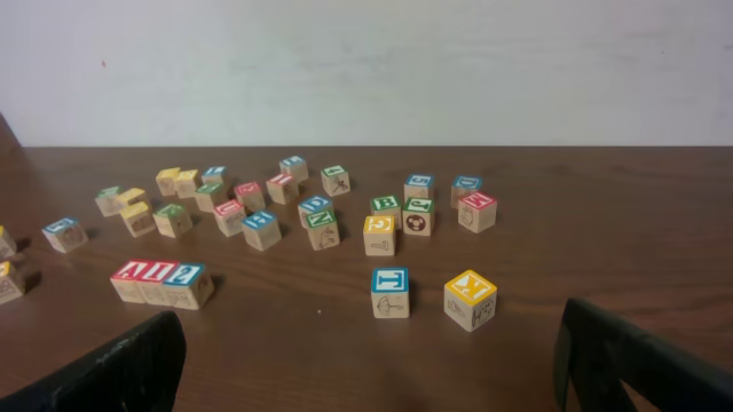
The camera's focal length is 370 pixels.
Suppose you drive the end effector forward by 0.2 meters. Would you still come up short of the yellow block at <470, 286>? no
How far does the yellow block at <470, 286> sit to either side of the jaws? Tell me briefly. From here, 0.084 meters right.
